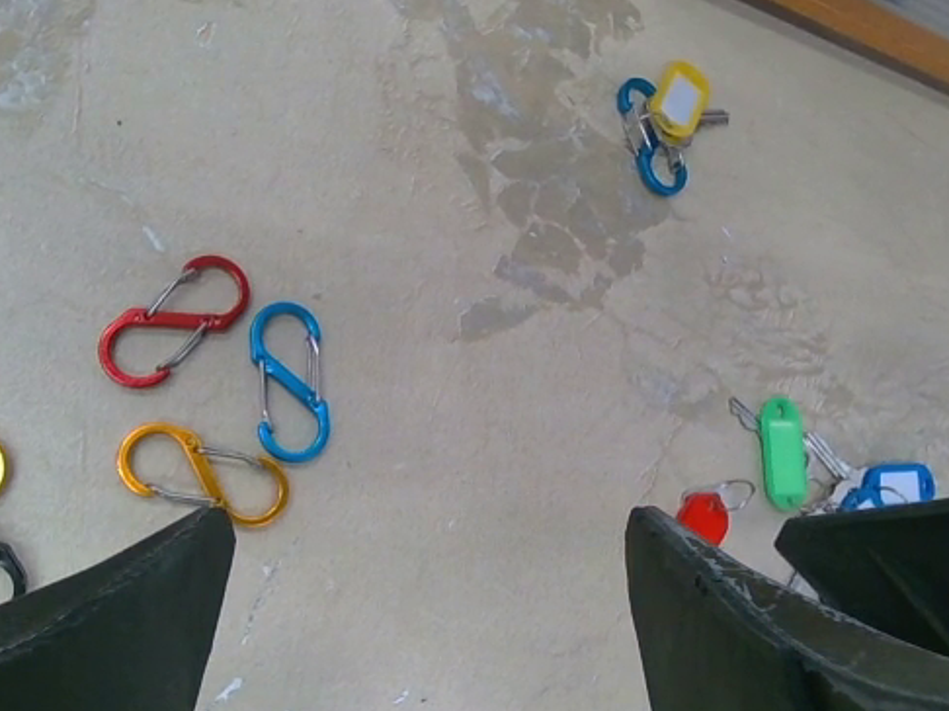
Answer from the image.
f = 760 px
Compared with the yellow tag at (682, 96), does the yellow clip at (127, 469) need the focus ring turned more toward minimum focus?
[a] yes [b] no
[a] yes

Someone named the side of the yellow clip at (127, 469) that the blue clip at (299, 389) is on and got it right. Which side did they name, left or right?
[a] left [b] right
[b] right

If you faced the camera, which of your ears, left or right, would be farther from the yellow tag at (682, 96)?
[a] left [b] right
[b] right

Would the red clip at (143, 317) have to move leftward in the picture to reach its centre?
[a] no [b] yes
[a] no

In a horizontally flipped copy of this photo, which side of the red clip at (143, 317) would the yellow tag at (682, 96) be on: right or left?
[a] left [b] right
[a] left

